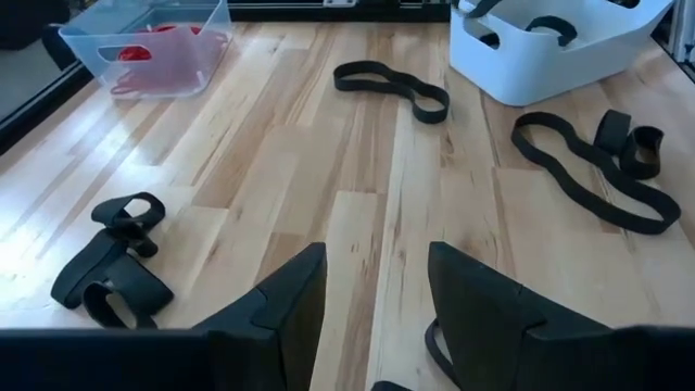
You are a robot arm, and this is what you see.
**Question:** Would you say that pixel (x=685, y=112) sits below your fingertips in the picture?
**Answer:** no

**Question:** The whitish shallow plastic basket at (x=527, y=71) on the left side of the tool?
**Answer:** no

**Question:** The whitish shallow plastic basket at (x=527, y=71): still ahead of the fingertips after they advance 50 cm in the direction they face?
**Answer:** no

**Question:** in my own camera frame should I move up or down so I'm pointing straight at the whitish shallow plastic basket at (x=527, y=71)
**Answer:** up

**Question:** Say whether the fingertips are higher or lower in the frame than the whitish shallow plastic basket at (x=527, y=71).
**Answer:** lower

